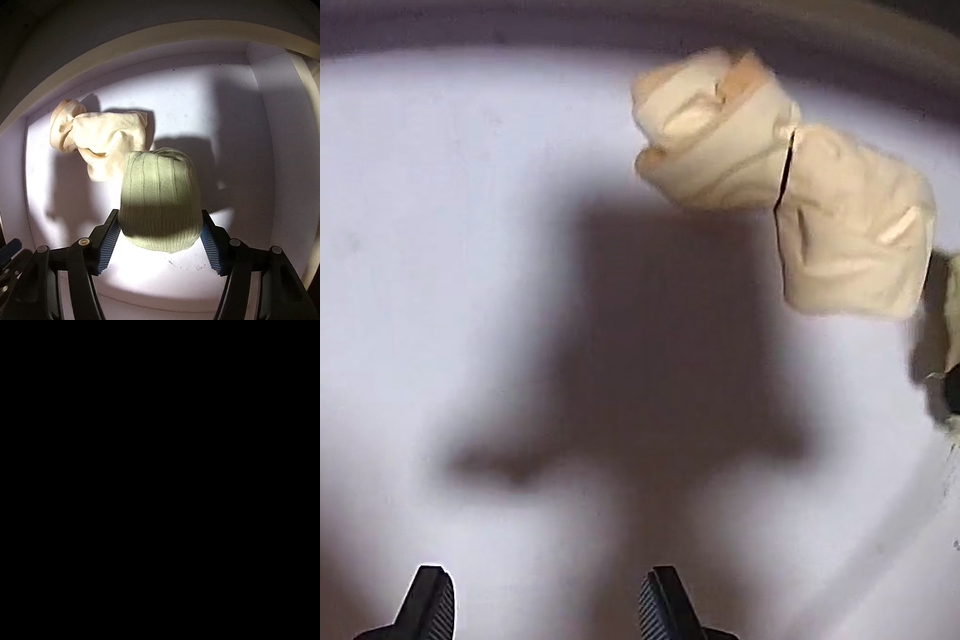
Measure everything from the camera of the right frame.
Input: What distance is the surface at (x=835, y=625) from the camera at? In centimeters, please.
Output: 21.0 centimeters
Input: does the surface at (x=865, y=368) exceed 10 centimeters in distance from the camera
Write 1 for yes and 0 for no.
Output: 1
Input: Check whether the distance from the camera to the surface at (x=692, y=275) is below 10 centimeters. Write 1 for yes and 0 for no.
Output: 0
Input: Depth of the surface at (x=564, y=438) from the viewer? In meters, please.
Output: 0.201 meters
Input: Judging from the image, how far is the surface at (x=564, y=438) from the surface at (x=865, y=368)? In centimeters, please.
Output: 13.0 centimeters
